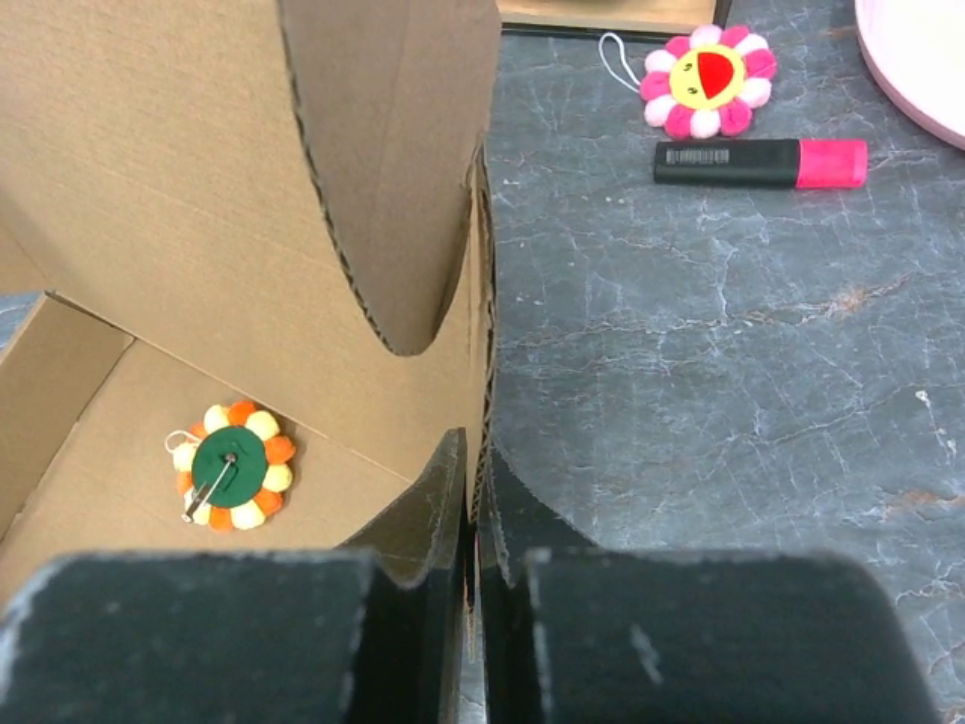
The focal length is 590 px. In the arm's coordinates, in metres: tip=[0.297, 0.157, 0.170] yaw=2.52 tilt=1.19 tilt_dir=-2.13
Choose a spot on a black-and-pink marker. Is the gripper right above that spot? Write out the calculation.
Black-and-pink marker: at (786, 162)
Where the gripper would land: (526, 502)
Offset right in the picture ≈ 0.145 m
Offset up in the picture ≈ 0.167 m
Picture right, in the arm's axes = (cos(yaw), sin(yaw)) = (cos(2.52), sin(2.52)) = (-0.813, 0.582)
Picture up, in the arm's axes = (-sin(yaw), cos(yaw)) = (-0.582, -0.813)
Move = offset right · picture right + offset up · picture up = 0.145 · (-0.813, 0.582) + 0.167 · (-0.582, -0.813) = (-0.215, -0.051) m
Target = tip + move = (0.297, 0.157) + (-0.215, -0.051) = (0.082, 0.106) m
Length of the move = √((-0.215)² + (-0.051)²) = 0.221 m
Lined up (within 0.02 m)? 0.221 ≥ 0.02, so no
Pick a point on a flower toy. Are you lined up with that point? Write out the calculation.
Flower toy: at (232, 459)
Where the gripper would land: (526, 502)
Offset right in the picture ≈ -0.147 m
Offset up in the picture ≈ 0.023 m
Picture right, in the arm's axes = (cos(yaw), sin(yaw)) = (cos(2.52), sin(2.52)) = (-0.813, 0.582)
Picture up, in the arm's axes = (-sin(yaw), cos(yaw)) = (-0.582, -0.813)
Move = offset right · picture right + offset up · picture up = -0.147 · (-0.813, 0.582) + 0.023 · (-0.582, -0.813) = (0.106, -0.104) m
Target = tip + move = (0.297, 0.157) + (0.106, -0.104) = (0.403, 0.053) m
Length of the move = √(0.106² + (-0.104)²) = 0.148 m
Lined up (within 0.02 m)? 0.148 ≥ 0.02, so no
